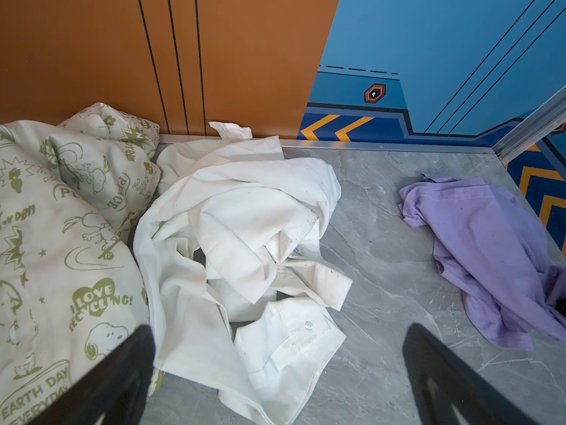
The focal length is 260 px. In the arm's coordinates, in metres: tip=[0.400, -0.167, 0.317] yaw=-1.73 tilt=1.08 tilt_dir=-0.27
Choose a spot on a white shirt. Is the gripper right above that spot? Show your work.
White shirt: pixel (241, 225)
Spot straight below the gripper: (238, 370)
Error right in the image ~ -0.012 m
Error up in the image ~ 0.154 m
Image right, in the arm's axes = (cos(yaw), sin(yaw)) = (cos(-1.73), sin(-1.73)) = (-0.159, -0.987)
Image up, in the arm's axes = (-sin(yaw), cos(yaw)) = (0.987, -0.159)
Move = error right * image right + error up * image up = -0.012 * (-0.159, -0.987) + 0.154 * (0.987, -0.159) = (0.154, -0.013) m
Goal = tip + move = (0.400, -0.167) + (0.154, -0.013) = (0.554, -0.180) m
Length of the move = sqrt(0.154**2 + (-0.013)**2) = 0.155 m
Lined up (within 0.02 m)? 0.155 >= 0.02, so no
